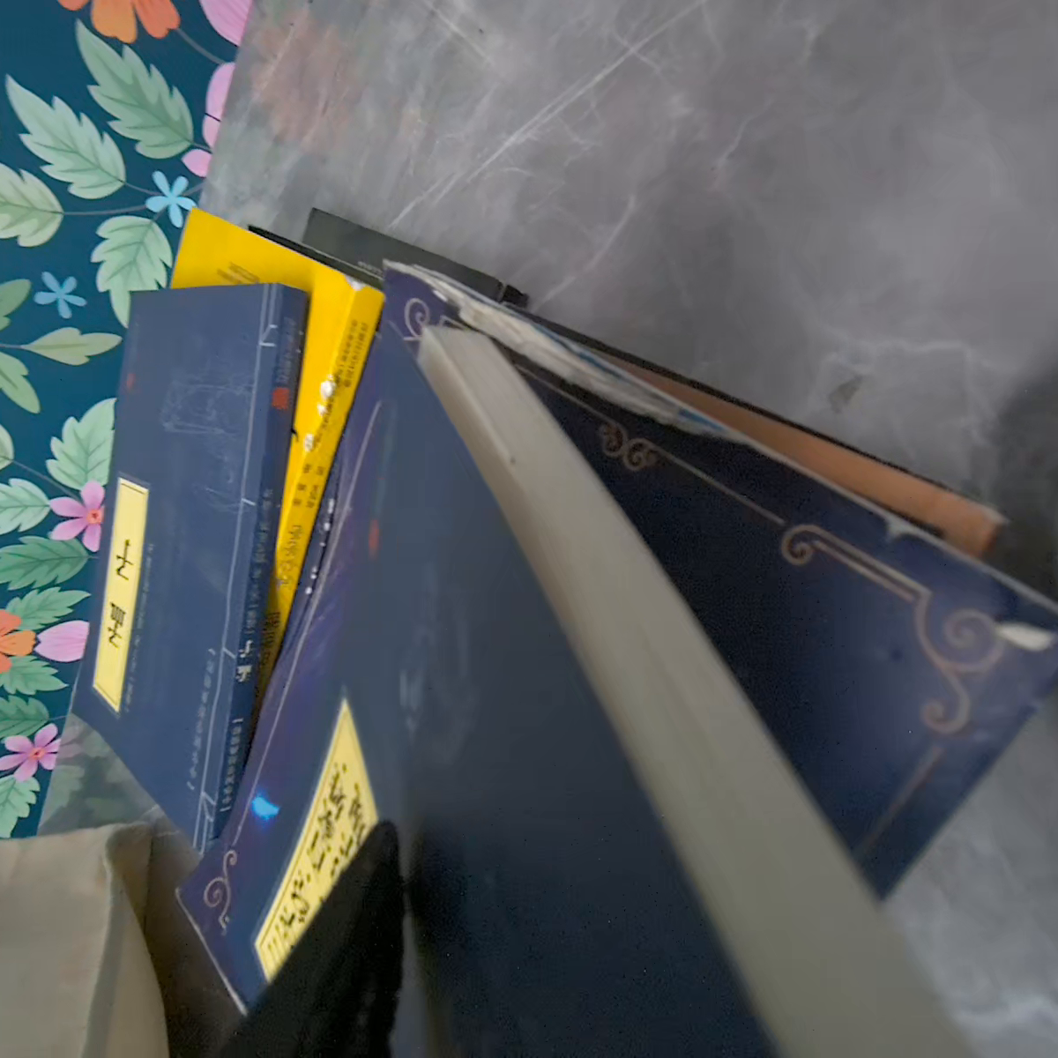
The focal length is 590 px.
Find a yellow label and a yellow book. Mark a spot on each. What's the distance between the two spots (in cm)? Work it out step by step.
Yellow label: pixel (131, 494), depth ≈ 25.1 cm
Yellow book: pixel (226, 255), depth ≈ 23.2 cm
Gap in the image plane ≈ 10.0 cm
Depth gap = 25.1 − 23.2 = 1.9 cm
Straight-line distance = √(gap in the image plane² + depth gap²) = √(10.0² + 1.9²) = 10.2 cm
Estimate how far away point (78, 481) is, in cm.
46.8
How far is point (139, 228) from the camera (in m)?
0.411
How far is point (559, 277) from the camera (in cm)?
20.4
